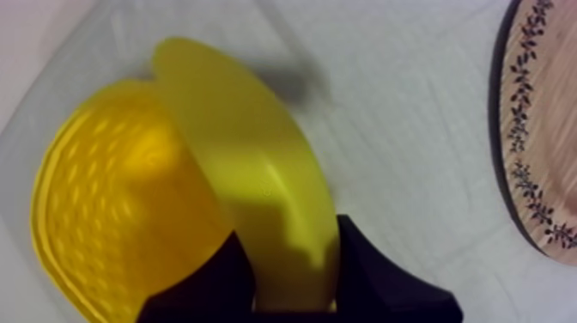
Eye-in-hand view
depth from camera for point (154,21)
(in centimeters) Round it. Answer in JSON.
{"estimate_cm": 27}
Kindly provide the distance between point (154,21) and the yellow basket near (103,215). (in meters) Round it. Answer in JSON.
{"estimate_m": 0.19}
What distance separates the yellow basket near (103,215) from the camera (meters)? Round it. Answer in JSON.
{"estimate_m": 0.28}
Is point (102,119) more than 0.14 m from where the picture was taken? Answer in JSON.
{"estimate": true}
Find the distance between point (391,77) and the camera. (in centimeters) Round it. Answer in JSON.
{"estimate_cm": 25}
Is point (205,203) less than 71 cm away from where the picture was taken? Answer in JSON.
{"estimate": true}
